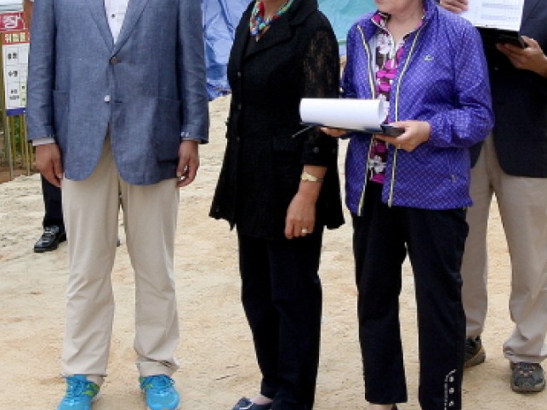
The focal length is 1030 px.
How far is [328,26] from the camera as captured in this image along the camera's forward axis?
11.9 feet

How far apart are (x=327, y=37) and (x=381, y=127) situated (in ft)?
1.68

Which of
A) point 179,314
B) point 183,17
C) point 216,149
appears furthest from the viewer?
point 216,149

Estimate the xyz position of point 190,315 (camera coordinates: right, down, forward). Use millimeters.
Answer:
(-389, 517, 5056)

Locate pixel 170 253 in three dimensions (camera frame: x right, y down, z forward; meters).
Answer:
(-0.39, 0.18, 4.06)

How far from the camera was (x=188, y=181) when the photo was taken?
3.93 metres

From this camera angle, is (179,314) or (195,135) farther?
(179,314)

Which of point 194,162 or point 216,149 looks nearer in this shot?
point 194,162

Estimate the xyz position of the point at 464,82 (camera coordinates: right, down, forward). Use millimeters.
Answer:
(616, -392, 3270)

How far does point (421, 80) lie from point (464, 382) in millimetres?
1406

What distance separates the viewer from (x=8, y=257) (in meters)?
6.11

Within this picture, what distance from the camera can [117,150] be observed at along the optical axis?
3.79 metres

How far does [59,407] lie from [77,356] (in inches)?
7.5

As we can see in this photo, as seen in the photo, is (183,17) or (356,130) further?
(183,17)

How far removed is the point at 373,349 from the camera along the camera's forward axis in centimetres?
354

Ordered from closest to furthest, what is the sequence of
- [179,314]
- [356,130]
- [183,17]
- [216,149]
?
1. [356,130]
2. [183,17]
3. [179,314]
4. [216,149]

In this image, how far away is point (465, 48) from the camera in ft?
10.8

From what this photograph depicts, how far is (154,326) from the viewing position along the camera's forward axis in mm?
4061

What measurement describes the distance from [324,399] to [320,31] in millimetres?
1440

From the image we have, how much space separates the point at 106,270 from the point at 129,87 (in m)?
0.71

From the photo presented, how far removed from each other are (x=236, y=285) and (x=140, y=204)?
160 cm

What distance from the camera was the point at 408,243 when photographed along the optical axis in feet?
11.2

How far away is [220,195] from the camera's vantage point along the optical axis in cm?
372
